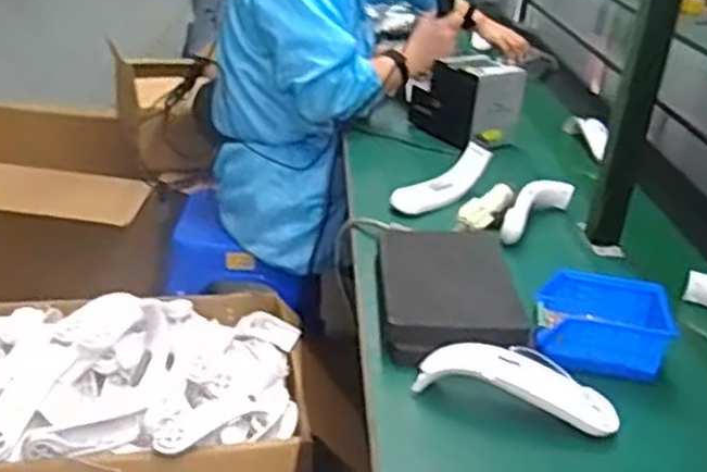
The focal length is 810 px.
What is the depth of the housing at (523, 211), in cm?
119.9
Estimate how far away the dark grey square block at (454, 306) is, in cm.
95.0
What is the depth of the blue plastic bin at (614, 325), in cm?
90.1
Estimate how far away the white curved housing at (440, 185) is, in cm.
124.6
